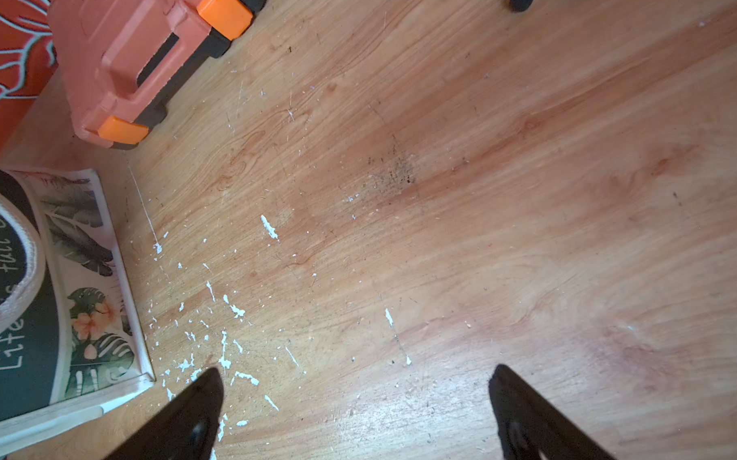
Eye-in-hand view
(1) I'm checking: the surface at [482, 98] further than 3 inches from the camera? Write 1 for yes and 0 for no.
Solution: 1
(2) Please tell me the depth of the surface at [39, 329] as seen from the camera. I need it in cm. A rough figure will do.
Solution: 27 centimeters
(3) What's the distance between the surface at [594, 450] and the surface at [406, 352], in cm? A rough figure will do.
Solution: 16 centimeters
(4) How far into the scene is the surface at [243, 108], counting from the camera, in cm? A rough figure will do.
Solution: 28 centimeters
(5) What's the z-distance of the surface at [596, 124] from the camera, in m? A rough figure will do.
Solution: 0.17 meters
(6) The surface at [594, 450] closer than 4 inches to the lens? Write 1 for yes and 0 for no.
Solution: 1
